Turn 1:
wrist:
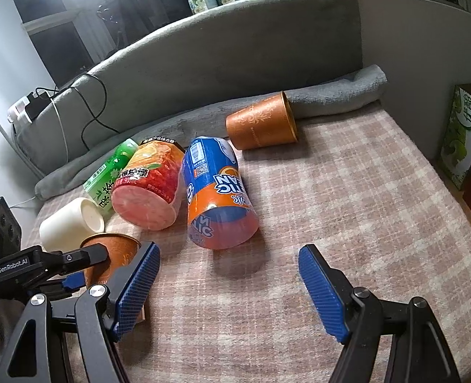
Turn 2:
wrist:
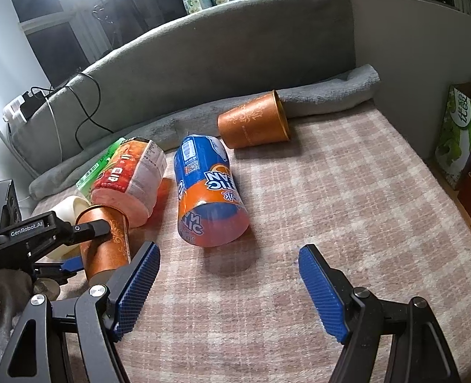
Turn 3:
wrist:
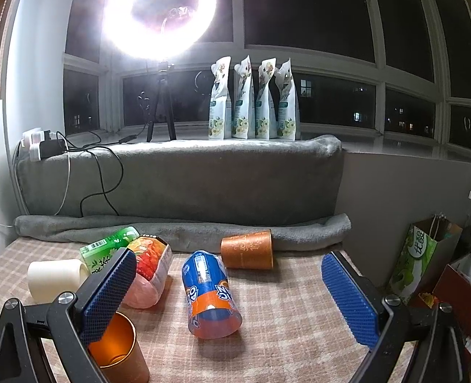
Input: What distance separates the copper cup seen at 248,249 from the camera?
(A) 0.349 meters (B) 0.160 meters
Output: A
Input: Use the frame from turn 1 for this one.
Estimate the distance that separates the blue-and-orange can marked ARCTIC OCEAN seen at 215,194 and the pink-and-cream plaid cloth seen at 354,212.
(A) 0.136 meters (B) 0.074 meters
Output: A
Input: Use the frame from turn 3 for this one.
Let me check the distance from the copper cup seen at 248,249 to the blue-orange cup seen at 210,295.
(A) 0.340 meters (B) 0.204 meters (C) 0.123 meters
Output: C
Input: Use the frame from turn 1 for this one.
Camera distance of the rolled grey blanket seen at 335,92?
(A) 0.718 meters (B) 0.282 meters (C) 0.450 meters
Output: B
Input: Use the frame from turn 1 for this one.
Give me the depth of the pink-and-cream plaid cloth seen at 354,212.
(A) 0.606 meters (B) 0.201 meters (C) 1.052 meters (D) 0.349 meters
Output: B
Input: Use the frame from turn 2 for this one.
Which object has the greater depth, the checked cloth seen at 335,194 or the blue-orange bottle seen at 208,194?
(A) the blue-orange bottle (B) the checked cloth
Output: B
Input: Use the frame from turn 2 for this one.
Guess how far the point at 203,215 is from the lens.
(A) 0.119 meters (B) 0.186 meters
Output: B
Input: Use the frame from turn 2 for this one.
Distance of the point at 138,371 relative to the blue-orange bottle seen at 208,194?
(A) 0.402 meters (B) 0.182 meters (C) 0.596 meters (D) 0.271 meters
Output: B
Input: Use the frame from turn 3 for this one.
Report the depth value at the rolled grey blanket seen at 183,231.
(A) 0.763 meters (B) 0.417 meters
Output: B
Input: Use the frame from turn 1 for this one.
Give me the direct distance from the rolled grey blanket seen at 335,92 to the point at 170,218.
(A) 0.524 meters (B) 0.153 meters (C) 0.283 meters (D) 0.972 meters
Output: C
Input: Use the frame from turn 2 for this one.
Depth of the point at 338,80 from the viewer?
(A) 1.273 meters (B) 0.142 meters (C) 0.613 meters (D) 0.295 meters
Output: D
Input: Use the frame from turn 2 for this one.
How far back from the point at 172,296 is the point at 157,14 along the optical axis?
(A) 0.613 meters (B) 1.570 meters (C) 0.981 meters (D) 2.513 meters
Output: A
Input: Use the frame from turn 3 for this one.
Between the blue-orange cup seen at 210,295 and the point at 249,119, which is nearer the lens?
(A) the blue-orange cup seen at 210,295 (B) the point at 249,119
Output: A
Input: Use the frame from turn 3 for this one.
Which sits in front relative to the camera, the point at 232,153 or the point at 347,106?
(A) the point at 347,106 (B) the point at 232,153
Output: B
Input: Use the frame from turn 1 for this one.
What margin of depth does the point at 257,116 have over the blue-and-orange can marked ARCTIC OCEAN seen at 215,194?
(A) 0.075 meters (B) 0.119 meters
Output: A
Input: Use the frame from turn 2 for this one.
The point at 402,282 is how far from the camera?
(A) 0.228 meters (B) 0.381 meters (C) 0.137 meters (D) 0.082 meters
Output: C
